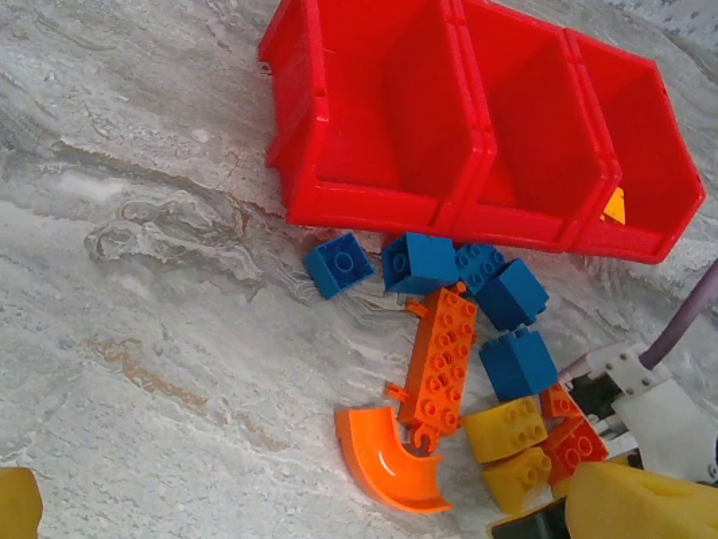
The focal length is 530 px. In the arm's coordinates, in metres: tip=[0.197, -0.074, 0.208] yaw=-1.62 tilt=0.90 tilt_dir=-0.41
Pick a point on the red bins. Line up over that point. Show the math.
Red bins: at (375, 202)
Going straight down, the gripper lands at: (139, 499)
Offset right in the picture ≈ 0.121 m
Offset up in the picture ≈ 0.175 m
Picture right, in the arm's axes = (cos(yaw), sin(yaw)) = (cos(-1.62), sin(-1.62)) = (-0.049, -0.999)
Picture up, in the arm's axes = (-sin(yaw), cos(yaw)) = (0.999, -0.049)
Move = offset right × picture right + offset up × picture up = 0.121 × (-0.049, -0.999) + 0.175 × (0.999, -0.049) = (0.169, -0.129) m
New position = tip + move = (0.197, -0.074) + (0.169, -0.129) = (0.366, -0.203) m
Length of the move = √(0.169² + (-0.129)²) = 0.213 m
Lined up before the move (within 0.02 m)? 0.213 ≥ 0.02, so no
